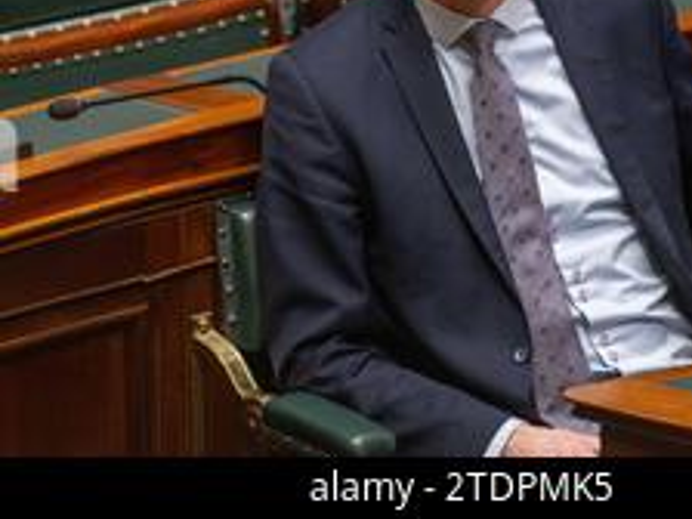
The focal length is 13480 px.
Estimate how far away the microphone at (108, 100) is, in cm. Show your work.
Edges: (46, 111), (261, 81)
Physical size across the line of sight ≈ 21.5 cm
Apparent size = √((261 − 46)² + (111 − 81)²) = 217 px
Depth = focal length × physical size / apparent size = 13480 × 21.5 / 217 = 1335.6 cm
